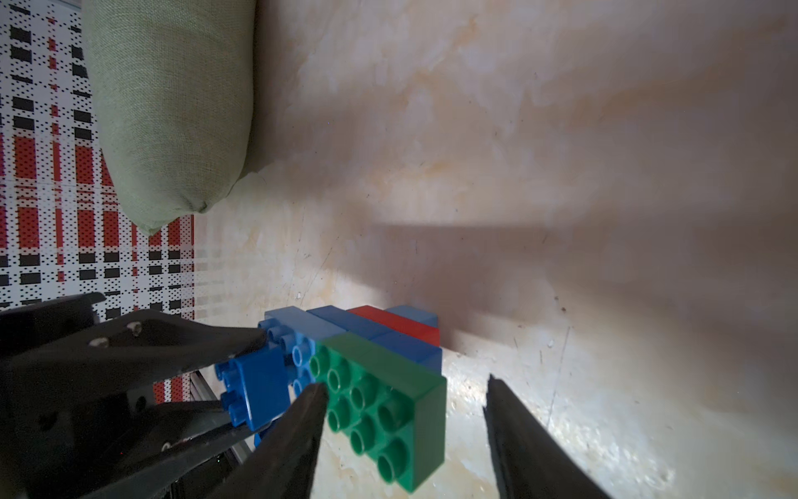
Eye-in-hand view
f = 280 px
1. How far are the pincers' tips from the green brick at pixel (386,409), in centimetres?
~0.9 cm.
